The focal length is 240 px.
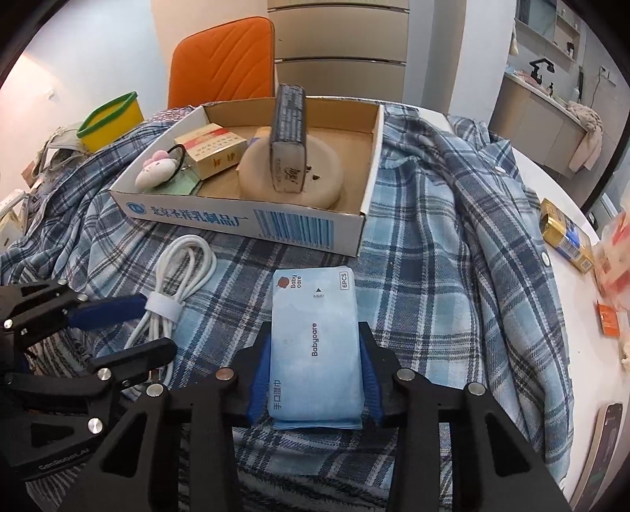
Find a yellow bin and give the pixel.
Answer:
[112,120]

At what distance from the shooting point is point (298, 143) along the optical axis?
11.8 cm

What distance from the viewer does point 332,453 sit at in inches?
3.58

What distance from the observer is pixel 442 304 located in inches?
5.25

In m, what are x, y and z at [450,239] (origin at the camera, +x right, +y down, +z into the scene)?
(0.097, -0.018, 0.153)

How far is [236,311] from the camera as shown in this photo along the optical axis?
0.469 ft

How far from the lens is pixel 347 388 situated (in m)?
0.091

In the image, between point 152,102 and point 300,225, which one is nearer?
point 300,225

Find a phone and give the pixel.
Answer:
(603, 445)

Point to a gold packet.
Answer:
(567,236)

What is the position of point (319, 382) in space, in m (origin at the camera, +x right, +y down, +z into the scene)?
(0.002, 0.049, 0.093)

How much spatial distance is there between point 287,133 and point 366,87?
92.9cm

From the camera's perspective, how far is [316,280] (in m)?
0.119

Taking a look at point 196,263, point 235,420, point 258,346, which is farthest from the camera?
point 196,263

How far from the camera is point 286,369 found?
9.8cm

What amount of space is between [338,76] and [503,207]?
0.920 m

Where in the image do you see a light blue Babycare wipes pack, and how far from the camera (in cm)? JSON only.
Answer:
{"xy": [315, 347], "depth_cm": 10.1}

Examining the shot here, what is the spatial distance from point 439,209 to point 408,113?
9.72 inches

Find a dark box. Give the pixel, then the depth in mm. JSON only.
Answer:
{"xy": [289, 138], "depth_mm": 118}

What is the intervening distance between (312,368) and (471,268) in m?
0.128

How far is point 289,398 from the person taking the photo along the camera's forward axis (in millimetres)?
92

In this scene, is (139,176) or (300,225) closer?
(300,225)
